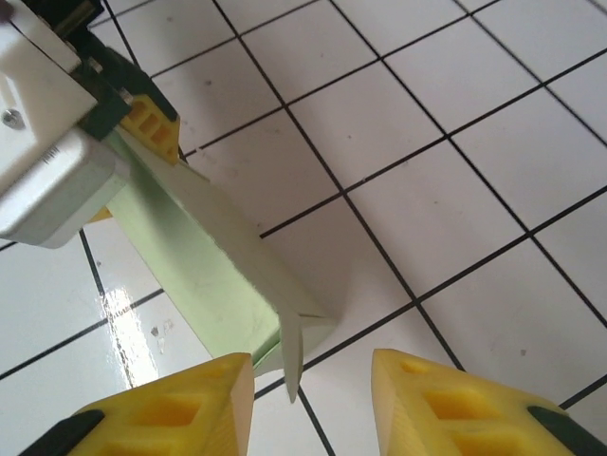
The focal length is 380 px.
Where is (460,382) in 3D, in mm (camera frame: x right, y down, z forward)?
(30, 29, 71)

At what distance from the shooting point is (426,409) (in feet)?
0.207

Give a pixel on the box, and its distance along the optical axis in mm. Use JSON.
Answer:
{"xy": [190, 256], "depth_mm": 179}

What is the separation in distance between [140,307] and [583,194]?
345mm

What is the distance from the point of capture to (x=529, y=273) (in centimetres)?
26.5

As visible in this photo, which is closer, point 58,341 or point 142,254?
point 142,254

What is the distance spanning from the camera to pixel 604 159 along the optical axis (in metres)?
0.291

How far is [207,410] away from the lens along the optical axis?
0.064m

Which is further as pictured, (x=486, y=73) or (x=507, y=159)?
(x=486, y=73)

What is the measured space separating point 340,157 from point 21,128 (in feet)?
0.770

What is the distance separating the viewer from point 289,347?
136 millimetres

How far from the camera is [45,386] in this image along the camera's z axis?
262 mm

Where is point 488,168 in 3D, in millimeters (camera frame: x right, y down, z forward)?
(148, -50, 296)

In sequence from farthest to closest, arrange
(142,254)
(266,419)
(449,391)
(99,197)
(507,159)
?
(507,159) > (266,419) > (142,254) > (99,197) > (449,391)

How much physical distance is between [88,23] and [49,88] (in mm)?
80

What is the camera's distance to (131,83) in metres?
0.174

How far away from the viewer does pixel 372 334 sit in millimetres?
258
